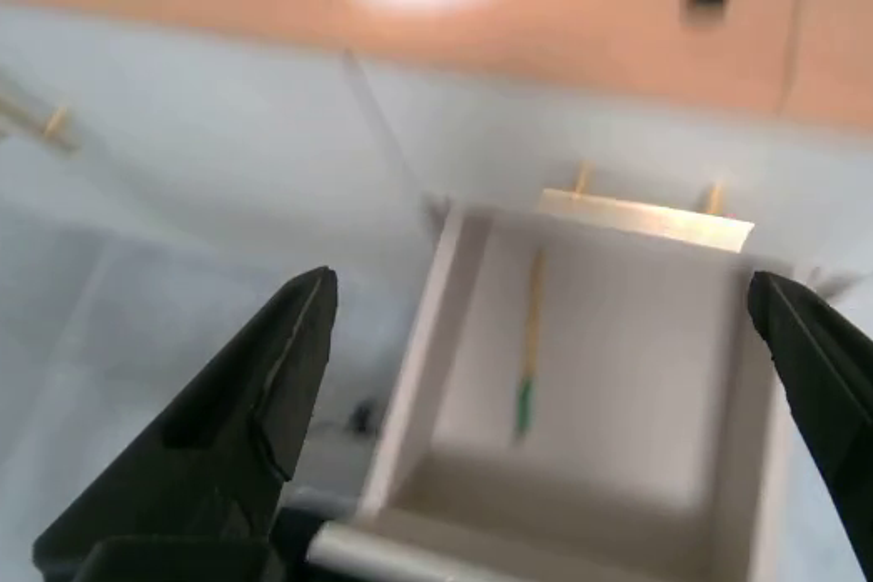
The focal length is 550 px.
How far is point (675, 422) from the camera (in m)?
0.603
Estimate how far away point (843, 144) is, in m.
0.257
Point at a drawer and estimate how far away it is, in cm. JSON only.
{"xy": [615, 501], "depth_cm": 59.2}
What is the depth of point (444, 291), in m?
0.583
